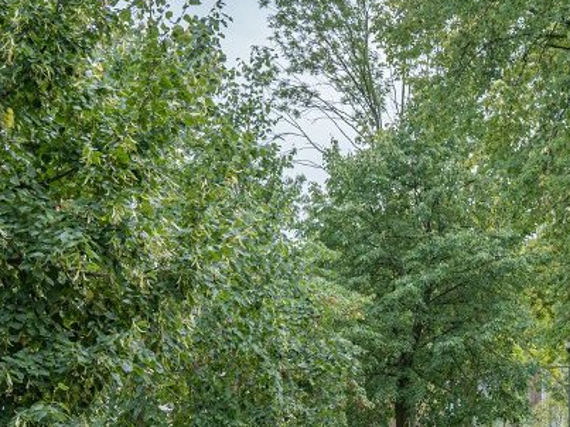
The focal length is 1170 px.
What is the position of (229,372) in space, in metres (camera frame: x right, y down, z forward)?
(-0.68, 2.02, 15.11)

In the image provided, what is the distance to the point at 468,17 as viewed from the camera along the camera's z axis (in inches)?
755

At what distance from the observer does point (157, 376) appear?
13491 millimetres

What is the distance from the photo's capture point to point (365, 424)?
1132 inches

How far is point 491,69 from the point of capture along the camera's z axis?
19457mm

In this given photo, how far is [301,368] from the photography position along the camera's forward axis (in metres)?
17.0

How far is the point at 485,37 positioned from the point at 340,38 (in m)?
15.7

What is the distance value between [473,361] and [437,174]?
4.58m

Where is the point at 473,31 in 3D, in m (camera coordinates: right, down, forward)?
(3.06, -2.97, 19.18)

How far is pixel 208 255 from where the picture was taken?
12188 mm

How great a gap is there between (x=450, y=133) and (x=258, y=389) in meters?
6.28

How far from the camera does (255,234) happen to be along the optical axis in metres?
14.6

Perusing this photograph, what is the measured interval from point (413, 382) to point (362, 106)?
11472 mm

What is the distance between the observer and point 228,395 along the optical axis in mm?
16022

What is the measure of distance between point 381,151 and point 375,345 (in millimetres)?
4863

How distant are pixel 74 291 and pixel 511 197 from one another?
33.4 feet

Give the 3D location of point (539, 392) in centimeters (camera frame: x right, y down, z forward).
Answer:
(1366, 963, 6179)

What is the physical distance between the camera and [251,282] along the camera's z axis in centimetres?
1467
